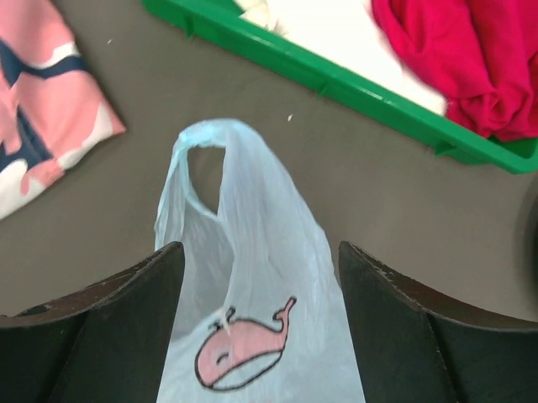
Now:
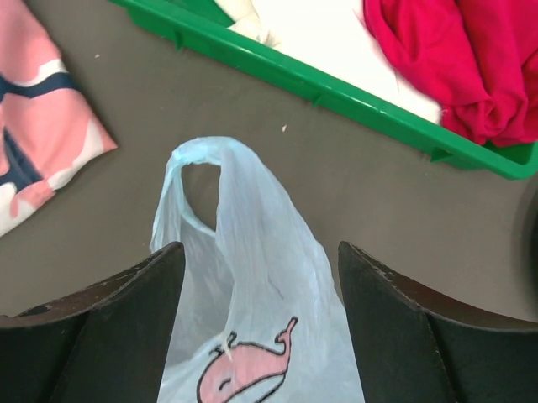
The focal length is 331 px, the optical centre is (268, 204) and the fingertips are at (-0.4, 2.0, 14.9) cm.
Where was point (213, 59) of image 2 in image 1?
[222, 48]
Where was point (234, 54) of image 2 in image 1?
[244, 43]
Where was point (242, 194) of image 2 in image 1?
[245, 174]
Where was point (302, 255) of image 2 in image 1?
[303, 238]
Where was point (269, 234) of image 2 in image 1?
[271, 215]
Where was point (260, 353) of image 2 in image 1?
[257, 330]
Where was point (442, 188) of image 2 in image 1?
[446, 182]
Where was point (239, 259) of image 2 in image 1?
[240, 236]
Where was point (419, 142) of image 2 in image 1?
[423, 134]
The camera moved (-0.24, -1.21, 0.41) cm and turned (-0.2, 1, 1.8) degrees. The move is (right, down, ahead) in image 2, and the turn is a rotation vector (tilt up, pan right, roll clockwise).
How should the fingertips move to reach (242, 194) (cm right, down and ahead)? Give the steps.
Same point in image 1: (245, 174)
Lens distortion: small
With the camera's turn undone = (245, 174) rotated by (0.2, -1, -1.8) degrees = (238, 174)
Disparity in y = 174 - 194 = -20 px
Pixels from centre = 174 - 204 = -30 px
Depth = (focal length * move down - pixels from centre * move ahead) / disparity = (331 * (-1.21) - (-30) * 0.41) / (-20) = (-400.51 - (-12.3)) / (-20) = -388.21 / (-20) = 19.4 cm
Right of the camera = (x - centre x) * depth / focal length = (242 - 268) * 19.4 / 331 = -1.5 cm
Down from the camera = (y - centre y) * depth / focal length = (194 - 204) * 19.4 / 331 = -0.6 cm
From the fingertips = (right, down, depth) - fingertips = (-1.5, -0.6, 19.4) - (-0.4, 2.0, 14.9) = (-1.1, -2.6, 4.5) cm
Would closing now pinch that exact spot? no
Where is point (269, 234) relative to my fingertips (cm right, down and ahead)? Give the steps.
Same point in image 1: (271, 215)
Lens distortion: small
With the camera's turn undone = (271, 215) rotated by (0.2, -1, -1.8) degrees = (266, 214)
Disparity in y = 214 - 234 = -20 px
Pixels from centre = 214 - 204 = 10 px
Depth = (focal length * move down - pixels from centre * move ahead) / disparity = (331 * (-1.21) - 10 * 0.41) / (-20) = (-400.51 - 4.1) / (-20) = -404.61 / (-20) = 20.2 cm
Right of the camera = (x - centre x) * depth / focal length = (269 - 268) * 20.2 / 331 = 0.1 cm
Down from the camera = (y - centre y) * depth / focal length = (234 - 204) * 20.2 / 331 = 1.8 cm
From the fingertips = (right, down, depth) - fingertips = (0.1, 1.8, 20.2) - (-0.4, 2.0, 14.9) = (0.5, -0.2, 5.3) cm
Would closing now pinch that exact spot? no
